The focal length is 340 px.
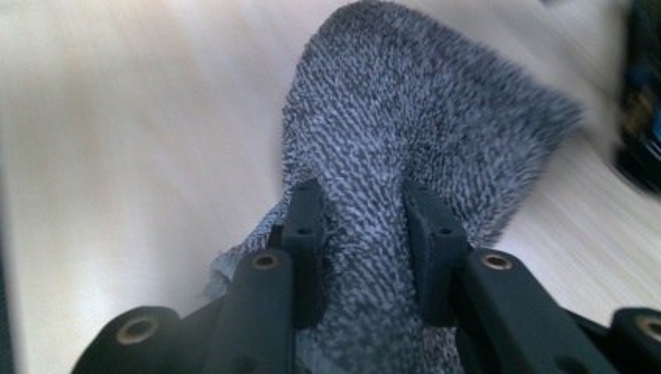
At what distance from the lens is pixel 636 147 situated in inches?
4.90

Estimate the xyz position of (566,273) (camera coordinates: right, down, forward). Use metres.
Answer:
(0.082, 0.030, 0.116)

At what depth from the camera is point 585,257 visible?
0.12 meters

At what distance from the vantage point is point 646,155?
0.399 ft

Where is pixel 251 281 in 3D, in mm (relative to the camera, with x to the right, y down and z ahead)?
(-15, 18, 63)

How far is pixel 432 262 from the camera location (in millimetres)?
74

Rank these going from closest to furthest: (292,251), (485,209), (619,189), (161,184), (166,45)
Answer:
(292,251)
(485,209)
(619,189)
(161,184)
(166,45)

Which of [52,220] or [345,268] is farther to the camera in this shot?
[52,220]

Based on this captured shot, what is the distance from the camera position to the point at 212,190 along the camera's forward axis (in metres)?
0.15

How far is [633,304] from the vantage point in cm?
11.2

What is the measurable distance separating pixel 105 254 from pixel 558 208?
0.605 feet

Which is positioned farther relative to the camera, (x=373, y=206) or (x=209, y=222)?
(x=209, y=222)

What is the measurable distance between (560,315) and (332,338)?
45 mm

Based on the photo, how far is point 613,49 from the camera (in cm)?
15.1

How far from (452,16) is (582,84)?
0.07 meters

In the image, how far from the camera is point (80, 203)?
15.7 centimetres

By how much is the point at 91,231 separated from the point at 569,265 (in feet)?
0.63
